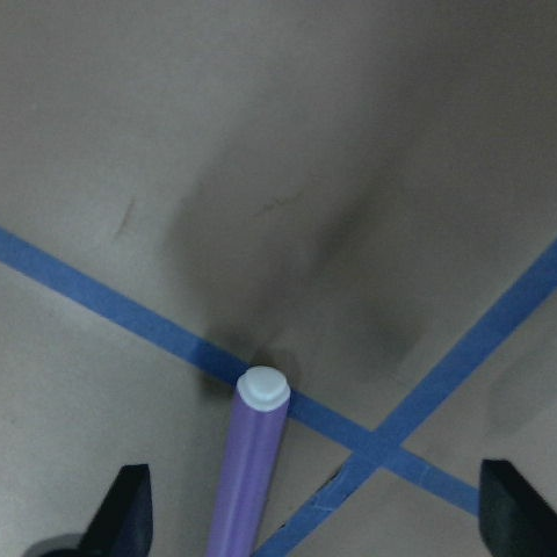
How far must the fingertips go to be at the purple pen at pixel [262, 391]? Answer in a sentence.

Right now, the purple pen at pixel [262, 391] is 1.2 inches from the gripper tips.

